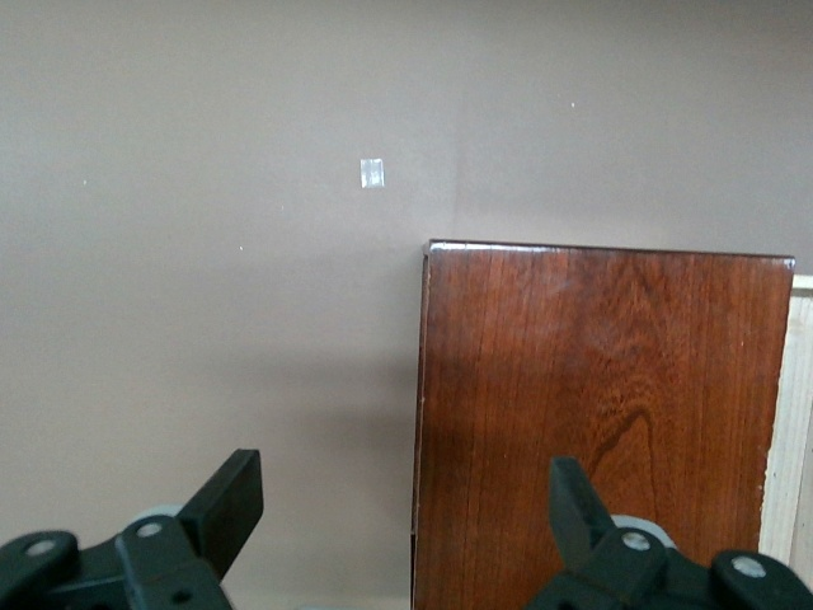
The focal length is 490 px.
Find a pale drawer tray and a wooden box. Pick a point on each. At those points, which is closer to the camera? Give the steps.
Pale drawer tray: pixel (790, 420), depth: about 44.9 cm
Wooden box: pixel (597, 407), depth: about 35.2 cm
Comparison: 35.2 < 44.9
Closer to the camera: wooden box
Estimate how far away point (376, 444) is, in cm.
57.1
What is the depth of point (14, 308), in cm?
55.2
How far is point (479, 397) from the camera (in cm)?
34.9
